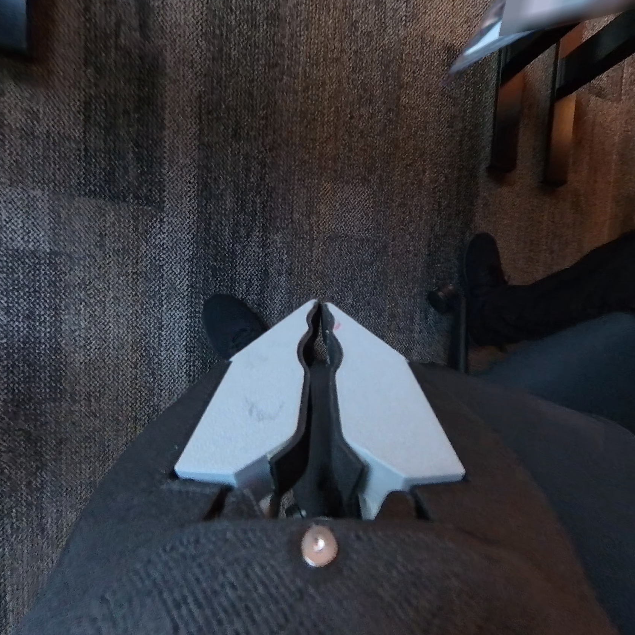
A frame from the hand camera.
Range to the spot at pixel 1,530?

55.0 centimetres, roughly.

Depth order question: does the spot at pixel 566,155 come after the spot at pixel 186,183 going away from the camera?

yes

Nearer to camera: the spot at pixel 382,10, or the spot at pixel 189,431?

The closer one is the spot at pixel 189,431.

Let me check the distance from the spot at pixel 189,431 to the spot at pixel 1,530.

roughly 81.8 centimetres

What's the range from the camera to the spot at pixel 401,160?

I'd say 75.9 centimetres.

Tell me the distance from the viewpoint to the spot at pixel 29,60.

Somewhere near 55.2 centimetres.

